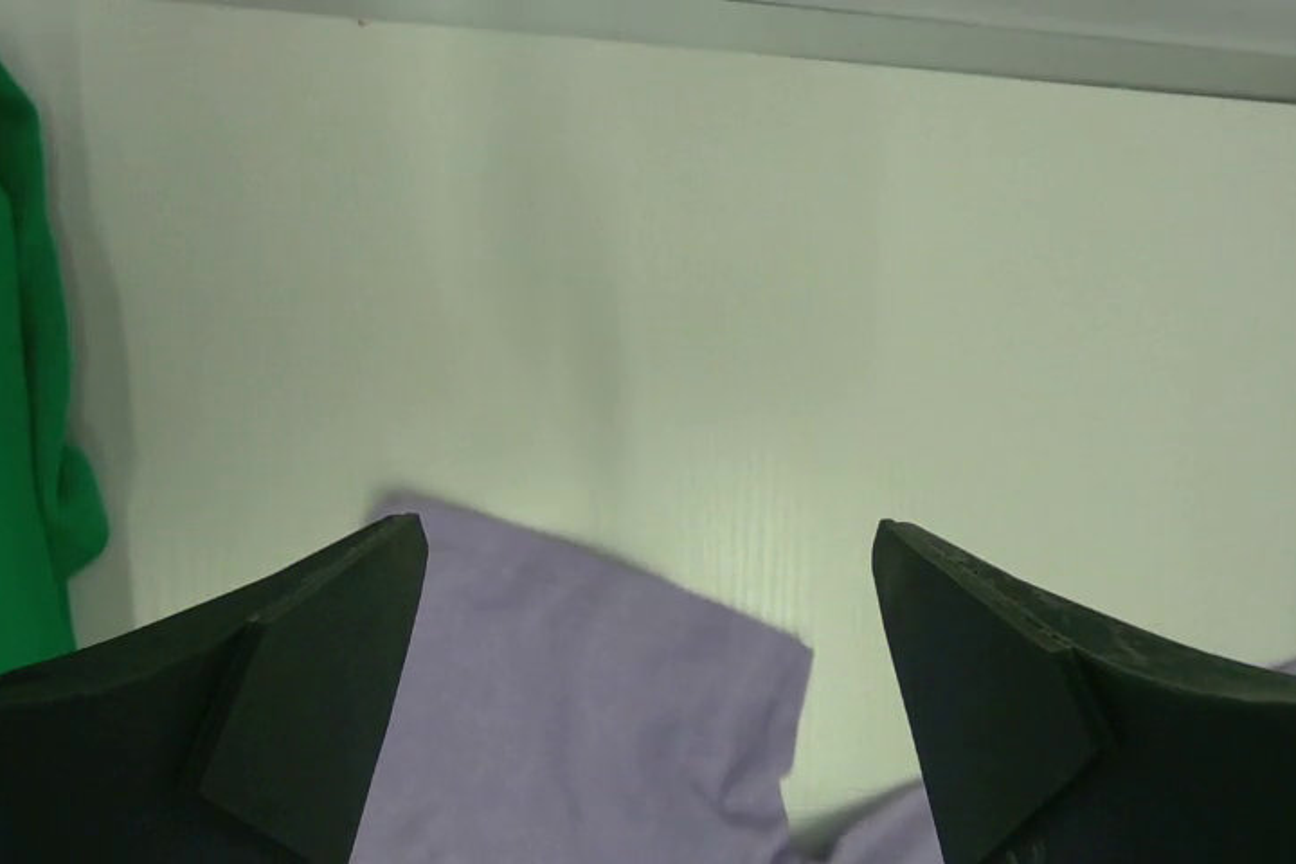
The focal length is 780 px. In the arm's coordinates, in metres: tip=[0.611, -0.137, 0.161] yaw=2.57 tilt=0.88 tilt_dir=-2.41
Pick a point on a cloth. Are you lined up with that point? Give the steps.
Cloth: at (0, 512)
Spot straight below the gripper: (532, 474)
Offset right in the image ≈ -0.150 m
Offset up in the image ≈ -0.005 m
Image right, in the arm's axes = (cos(yaw), sin(yaw)) = (cos(2.57), sin(2.57)) = (-0.841, 0.541)
Image up, in the arm's axes = (-sin(yaw), cos(yaw)) = (-0.541, -0.841)
Move = offset right × image right + offset up × image up = -0.150 × (-0.841, 0.541) + (-0.005) × (-0.541, -0.841) = (0.129, -0.077) m
New position = tip + move = (0.611, -0.137) + (0.129, -0.077) = (0.740, -0.214) m
Length of the move = √(0.129² + (-0.077)²) = 0.150 m
Lined up (within 0.02 m)? 0.150 ≥ 0.02, so no
